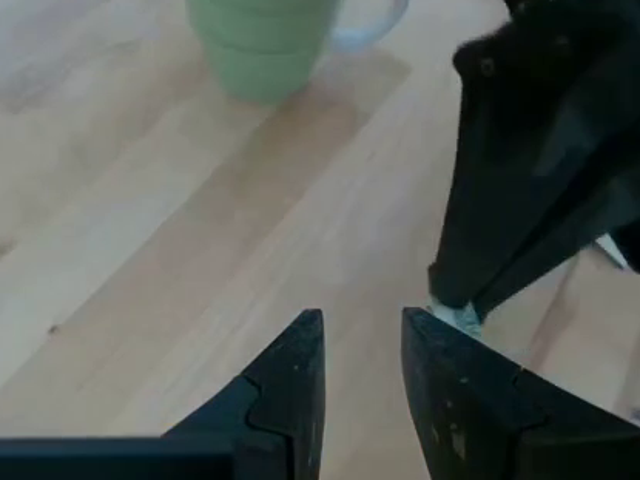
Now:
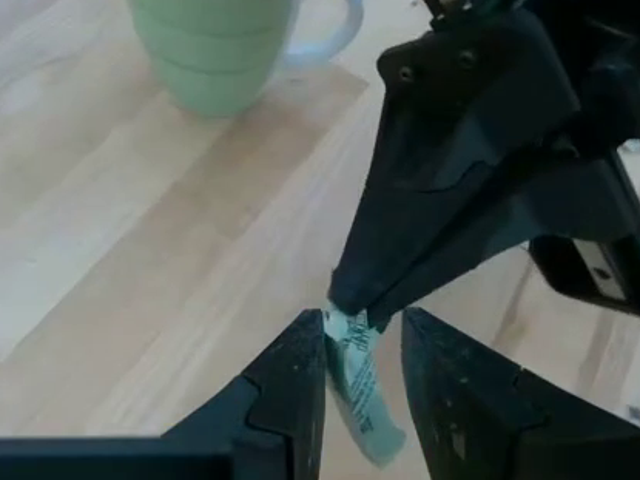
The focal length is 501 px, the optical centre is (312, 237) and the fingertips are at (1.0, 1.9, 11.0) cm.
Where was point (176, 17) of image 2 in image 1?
out of view
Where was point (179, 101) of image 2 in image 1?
[229, 83]
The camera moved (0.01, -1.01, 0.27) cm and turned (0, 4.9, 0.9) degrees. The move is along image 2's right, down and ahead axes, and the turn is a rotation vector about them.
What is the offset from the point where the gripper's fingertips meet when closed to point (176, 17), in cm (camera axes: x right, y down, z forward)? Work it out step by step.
Match in image 1: out of view, so can't triangulate
Estimated depth ≈ 21.3 cm
Right of the camera = (x − centre x) × depth / focal length = (176 − 312) × 21.3 / 501 = -5.8 cm
Down from the camera = (y − centre y) × depth / focal length = (17 − 237) × 21.3 / 501 = -9.4 cm
Offset = (right, down, depth) − fingertips = (-5.8, -9.4, 21.3) − (1.0, 1.9, 11.0) = (-6.8, -11.3, 10.3) cm
Between the fingers? no
